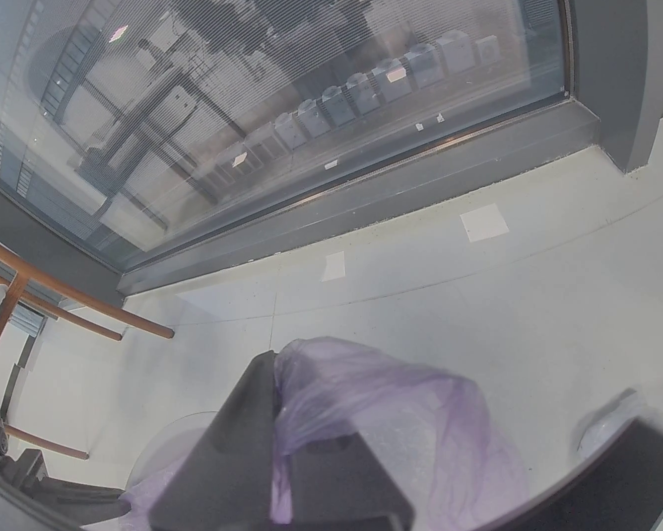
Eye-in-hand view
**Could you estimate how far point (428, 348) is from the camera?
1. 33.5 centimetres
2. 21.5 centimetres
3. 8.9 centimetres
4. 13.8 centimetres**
1

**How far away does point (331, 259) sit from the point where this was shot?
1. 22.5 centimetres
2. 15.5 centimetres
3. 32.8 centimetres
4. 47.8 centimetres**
4

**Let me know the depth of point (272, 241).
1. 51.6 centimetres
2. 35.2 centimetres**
1

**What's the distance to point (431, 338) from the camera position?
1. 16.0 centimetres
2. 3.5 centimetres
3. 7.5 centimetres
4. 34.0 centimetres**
4

